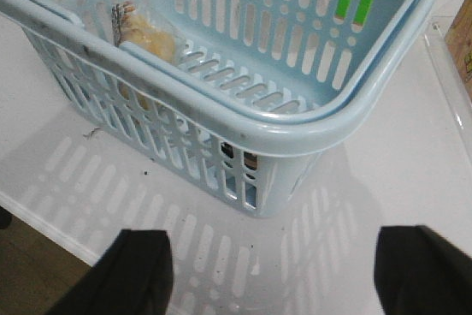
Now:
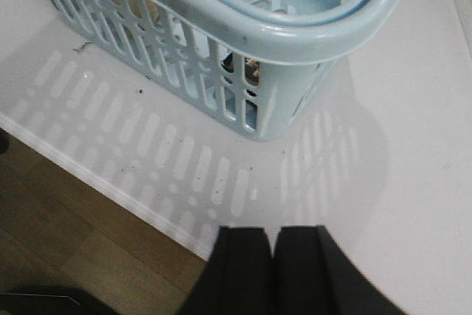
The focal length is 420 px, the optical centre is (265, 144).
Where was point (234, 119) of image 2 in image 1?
[235, 197]
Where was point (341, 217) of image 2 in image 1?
[343, 295]
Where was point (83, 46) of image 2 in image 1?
[92, 132]
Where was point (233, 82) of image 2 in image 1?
[233, 166]
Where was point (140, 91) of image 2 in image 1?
[145, 172]
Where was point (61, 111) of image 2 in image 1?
[69, 195]
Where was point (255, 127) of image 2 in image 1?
[255, 205]
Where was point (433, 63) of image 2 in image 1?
[423, 138]
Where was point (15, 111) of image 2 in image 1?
[25, 196]
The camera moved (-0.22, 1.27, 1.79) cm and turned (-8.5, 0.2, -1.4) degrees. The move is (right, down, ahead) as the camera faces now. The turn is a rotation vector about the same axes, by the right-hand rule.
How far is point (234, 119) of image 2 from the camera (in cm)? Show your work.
In image 1: (235, 197)
Lens distortion: small
Without the rotation = (235, 197) rotated by (8.5, -0.2, 1.4) degrees = (233, 134)
Parallax in y = 134 - 119 = 15 px
Pixels from centre = 134 - 144 = -10 px
Depth = (focal length · move down - pixels from centre · move ahead) / parallax = (420 · 1.27 - (-10) · 1.79) / 15 = (533.4 - (-17.9)) / 15 = 551.3 / 15 = 36.8 cm
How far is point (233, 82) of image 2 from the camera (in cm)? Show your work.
In image 1: (233, 166)
Lens distortion: small
Without the rotation = (233, 166) rotated by (8.5, -0.2, 1.4) degrees = (232, 103)
Parallax in y = 103 - 82 = 21 px
Pixels from centre = 103 - 144 = -41 px
Depth = (focal length · move down - pixels from centre · move ahead) / parallax = (420 · 1.27 - (-41) · 1.79) / 21 = (533.4 - (-73.39)) / 21 = 606.79 / 21 = 28.9 cm
